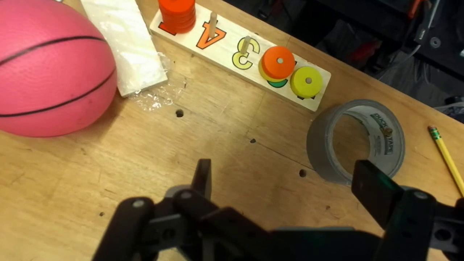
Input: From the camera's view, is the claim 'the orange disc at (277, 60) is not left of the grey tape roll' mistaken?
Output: yes
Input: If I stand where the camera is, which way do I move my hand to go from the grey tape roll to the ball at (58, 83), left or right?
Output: left
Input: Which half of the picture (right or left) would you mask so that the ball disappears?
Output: left
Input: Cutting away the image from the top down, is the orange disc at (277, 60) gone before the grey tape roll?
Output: yes
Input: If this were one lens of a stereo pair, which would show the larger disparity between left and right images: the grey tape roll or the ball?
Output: the ball
